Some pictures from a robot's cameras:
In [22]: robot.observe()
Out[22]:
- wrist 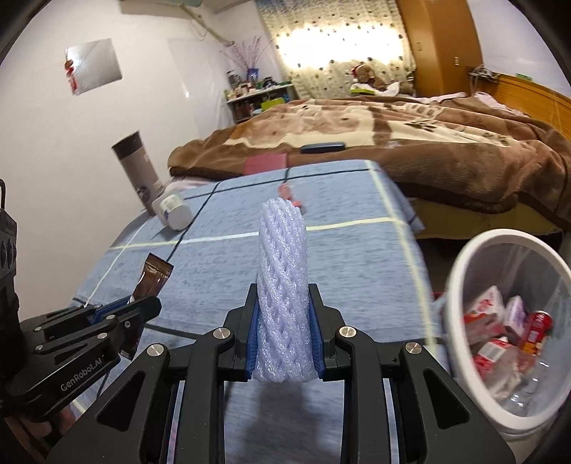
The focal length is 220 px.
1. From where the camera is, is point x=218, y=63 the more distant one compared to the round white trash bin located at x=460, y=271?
Yes
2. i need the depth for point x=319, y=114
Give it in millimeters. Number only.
896
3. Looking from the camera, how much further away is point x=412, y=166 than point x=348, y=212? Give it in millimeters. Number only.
177
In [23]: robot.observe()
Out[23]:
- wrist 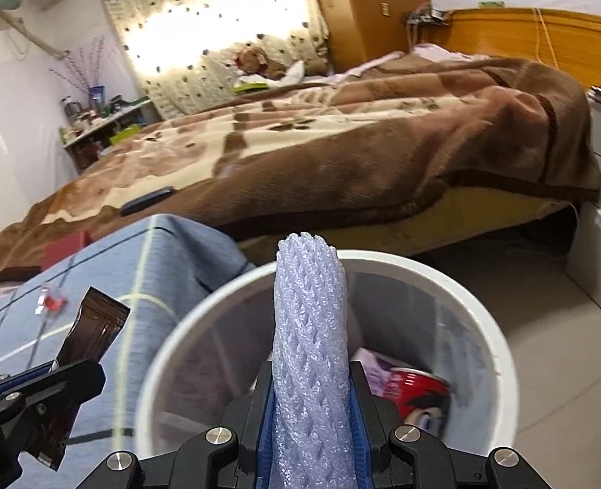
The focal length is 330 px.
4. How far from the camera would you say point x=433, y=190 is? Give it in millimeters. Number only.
574
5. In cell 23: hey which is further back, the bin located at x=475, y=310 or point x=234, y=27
point x=234, y=27
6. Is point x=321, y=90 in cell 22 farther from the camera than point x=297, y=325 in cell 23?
Yes
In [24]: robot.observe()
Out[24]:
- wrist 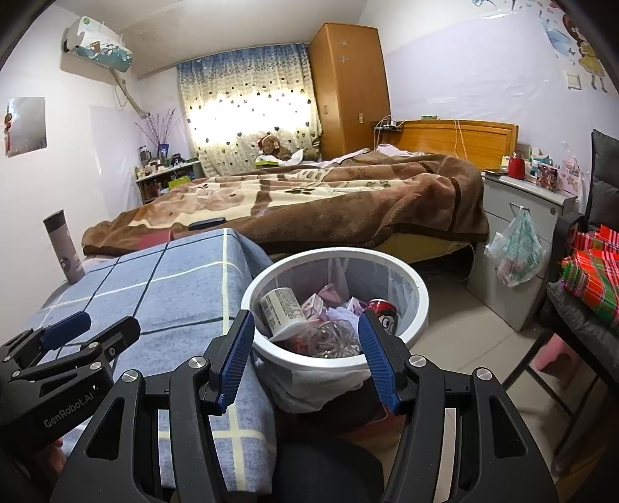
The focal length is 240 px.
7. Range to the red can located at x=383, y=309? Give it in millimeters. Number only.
314
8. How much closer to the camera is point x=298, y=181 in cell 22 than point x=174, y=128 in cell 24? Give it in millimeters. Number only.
1761
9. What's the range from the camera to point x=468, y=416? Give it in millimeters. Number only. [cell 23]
168
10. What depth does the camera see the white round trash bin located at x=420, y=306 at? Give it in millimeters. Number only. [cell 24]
242
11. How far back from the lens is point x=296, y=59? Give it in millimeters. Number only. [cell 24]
2031
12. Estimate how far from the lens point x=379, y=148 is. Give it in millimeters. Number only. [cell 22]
538
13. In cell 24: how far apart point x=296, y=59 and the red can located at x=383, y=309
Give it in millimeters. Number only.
2903
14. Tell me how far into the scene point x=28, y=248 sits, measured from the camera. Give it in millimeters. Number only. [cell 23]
645
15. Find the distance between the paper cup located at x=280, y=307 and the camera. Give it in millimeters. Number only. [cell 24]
297
